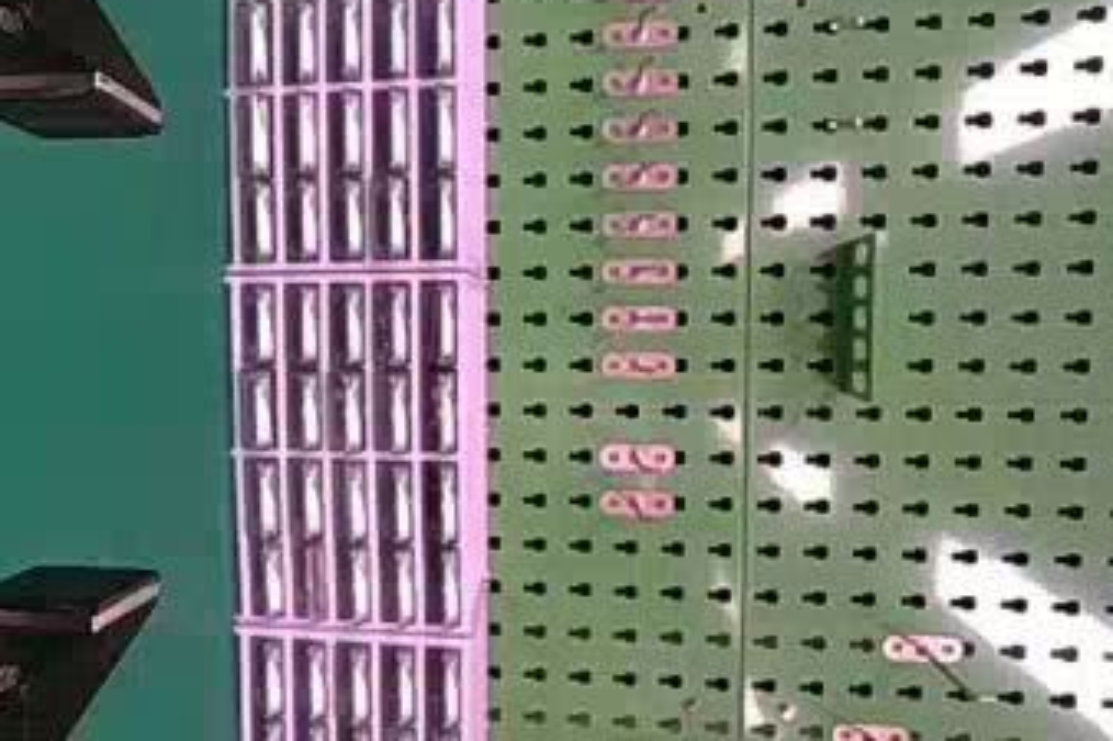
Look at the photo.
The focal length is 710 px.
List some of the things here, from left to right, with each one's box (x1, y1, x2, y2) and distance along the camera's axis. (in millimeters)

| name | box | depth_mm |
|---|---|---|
| pink pegboard hook | [599, 445, 678, 474] | 768 |
| pink pegboard hook | [599, 491, 675, 520] | 768 |
| pink pegboard hook | [603, 211, 678, 240] | 756 |
| pink pegboard hook | [603, 306, 682, 333] | 762 |
| pink pegboard hook | [603, 352, 678, 382] | 762 |
| pink pegboard hook | [603, 109, 678, 145] | 747 |
| pink pegboard hook | [603, 260, 682, 287] | 760 |
| pink pegboard hook | [603, 59, 682, 99] | 745 |
| pink pegboard hook | [603, 161, 682, 191] | 753 |
| pink pegboard hook | [603, 7, 678, 53] | 742 |
| green plastic bracket | [820, 234, 879, 402] | 711 |
| pink pegboard hook | [882, 636, 968, 665] | 740 |

